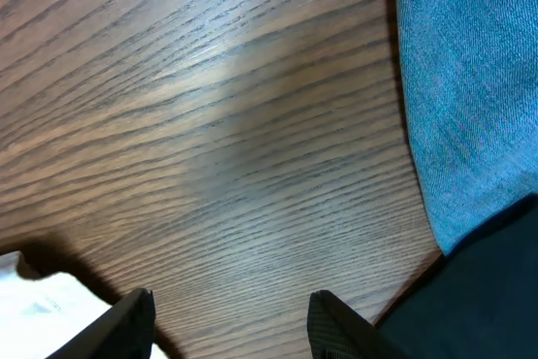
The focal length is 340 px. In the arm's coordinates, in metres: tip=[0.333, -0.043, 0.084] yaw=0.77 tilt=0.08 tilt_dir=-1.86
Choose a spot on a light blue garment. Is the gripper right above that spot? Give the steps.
Light blue garment: pixel (479, 103)
Where the gripper would land: (243, 171)
Offset right in the image ~ 0.099 m
Offset up in the image ~ 0.042 m
Image right, in the arm's axes = (cos(yaw), sin(yaw)) = (cos(0.77), sin(0.77)) = (0.718, 0.696)
Image up, in the arm's axes = (-sin(yaw), cos(yaw)) = (-0.696, 0.718)
Move = offset right * image right + offset up * image up = 0.099 * (0.718, 0.696) + 0.042 * (-0.696, 0.718) = (0.042, 0.099) m
New position = tip + move = (0.333, -0.043) + (0.042, 0.099) = (0.375, 0.056) m
Length of the move = sqrt(0.042**2 + 0.099**2) = 0.108 m
Lined up (within 0.02 m)? 0.108 >= 0.02, so no
